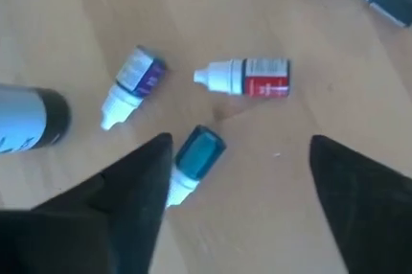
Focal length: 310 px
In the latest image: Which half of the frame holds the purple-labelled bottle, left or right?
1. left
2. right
1
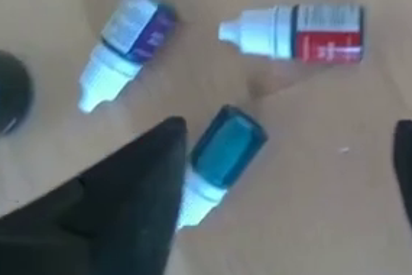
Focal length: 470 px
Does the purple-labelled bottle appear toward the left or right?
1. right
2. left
2
